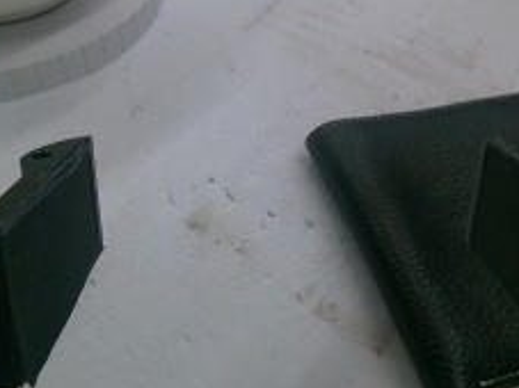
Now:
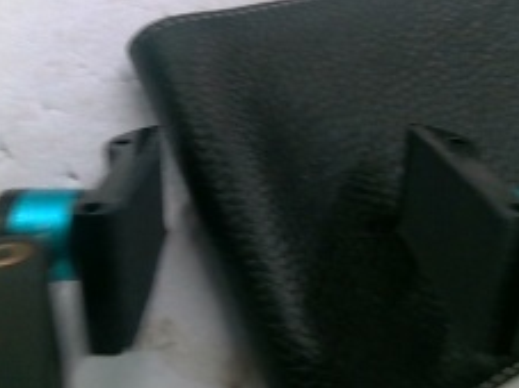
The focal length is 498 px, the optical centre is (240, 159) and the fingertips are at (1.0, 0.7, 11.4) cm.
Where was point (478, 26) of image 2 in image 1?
out of view
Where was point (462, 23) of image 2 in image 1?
out of view
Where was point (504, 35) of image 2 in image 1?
out of view
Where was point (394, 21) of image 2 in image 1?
[481, 127]
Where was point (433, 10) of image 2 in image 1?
[509, 122]
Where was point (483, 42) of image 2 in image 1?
out of view
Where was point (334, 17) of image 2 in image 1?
[440, 123]
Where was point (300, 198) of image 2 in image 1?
[423, 225]
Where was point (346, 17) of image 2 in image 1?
[448, 123]
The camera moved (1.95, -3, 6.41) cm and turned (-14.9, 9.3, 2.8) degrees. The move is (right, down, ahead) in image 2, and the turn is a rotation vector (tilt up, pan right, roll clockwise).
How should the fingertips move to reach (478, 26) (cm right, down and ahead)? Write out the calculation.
In image 1: out of view, so can't triangulate
Depth by eye ≈ 13.2 cm
Right of the camera = (x − centre x) × depth / focal length = (478 − 240) × 13.2 / 498 = 6.3 cm
Down from the camera = (y − centre y) × depth / focal length = (26 − 159) × 13.2 / 498 = -3.5 cm
Offset = (right, down, depth) − fingertips = (6.3, -3.5, 13.2) − (1.0, 0.7, 11.4) = (5.3, -4.2, 1.8) cm
Between the fingers? no
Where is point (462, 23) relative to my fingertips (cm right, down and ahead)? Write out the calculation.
In image 1: out of view, so can't triangulate
Depth by eye ≈ 13.1 cm
Right of the camera = (x − centre x) × depth / focal length = (462 − 240) × 13.1 / 498 = 5.8 cm
Down from the camera = (y − centre y) × depth / focal length = (23 − 159) × 13.1 / 498 = -3.6 cm
Offset = (right, down, depth) − fingertips = (5.8, -3.6, 13.1) − (1.0, 0.7, 11.4) = (4.8, -4.3, 1.7) cm
Between the fingers? no
